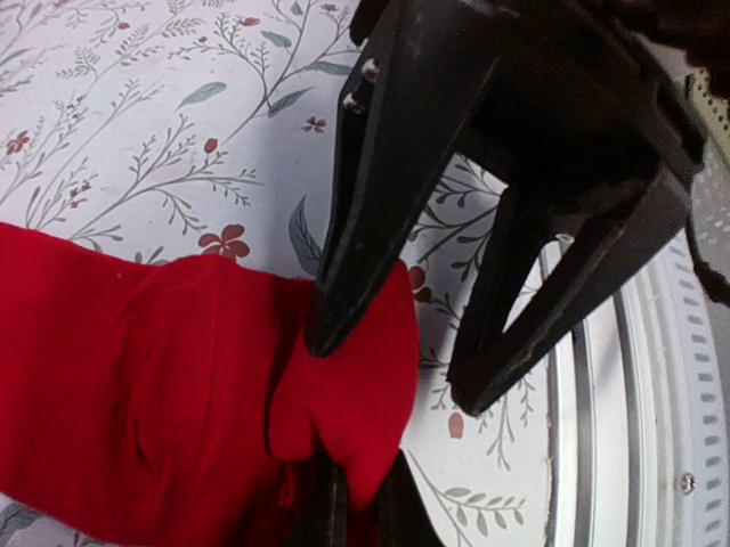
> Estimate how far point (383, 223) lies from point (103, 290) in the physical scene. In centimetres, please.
Roughly 8.4 cm.
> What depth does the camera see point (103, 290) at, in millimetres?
Roughly 96 mm.
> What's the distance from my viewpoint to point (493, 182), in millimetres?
Roughly 165 mm.
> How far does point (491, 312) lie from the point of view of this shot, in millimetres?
Roughly 106 mm.
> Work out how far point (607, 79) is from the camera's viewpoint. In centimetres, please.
Roughly 6.3 cm.
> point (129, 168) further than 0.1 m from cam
Yep.
